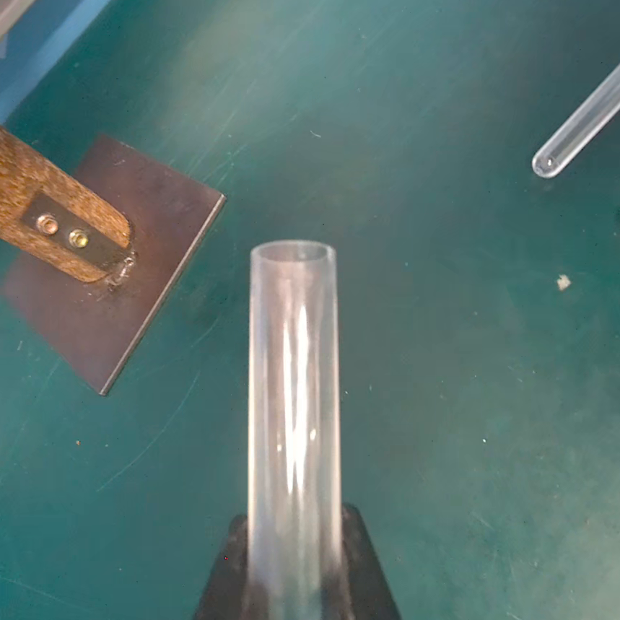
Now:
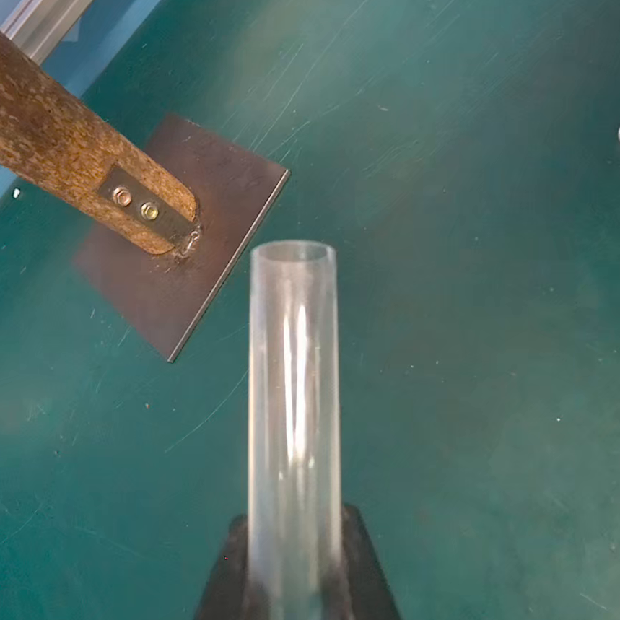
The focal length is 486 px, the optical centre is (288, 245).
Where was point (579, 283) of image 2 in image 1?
[500, 306]
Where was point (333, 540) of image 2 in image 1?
on the gripper
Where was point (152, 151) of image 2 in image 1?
[82, 176]
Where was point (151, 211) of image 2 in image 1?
[80, 239]
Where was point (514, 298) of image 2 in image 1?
[442, 322]
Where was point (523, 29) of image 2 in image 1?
[447, 62]
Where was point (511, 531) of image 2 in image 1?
[441, 555]
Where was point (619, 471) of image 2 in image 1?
[539, 489]
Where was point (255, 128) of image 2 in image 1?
[191, 151]
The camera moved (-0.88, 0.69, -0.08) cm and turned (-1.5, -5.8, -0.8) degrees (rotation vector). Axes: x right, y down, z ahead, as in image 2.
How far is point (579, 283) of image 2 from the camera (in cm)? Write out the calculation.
Match in image 1: (500, 306)
Lens distortion: small
Corrected for the turn = (500, 306) rotated by (1.5, 5.8, 0.8) degrees = (560, 299)
Disparity in x = 560 - 579 = -19 px
Pixels from centre = 560 - 288 = 272 px
Depth = (focal length * move right - pixels from centre * move ahead) / disparity = (486 * (-0.88) - 272 * (-0.08)) / (-19) = (-427.68 - (-21.76)) / (-19) = -405.92 / (-19) = 21.4 cm
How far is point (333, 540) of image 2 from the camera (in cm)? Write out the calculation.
Match in image 1: it moves with the camera, so can't triangulate
Depth ≈ 7.5 cm
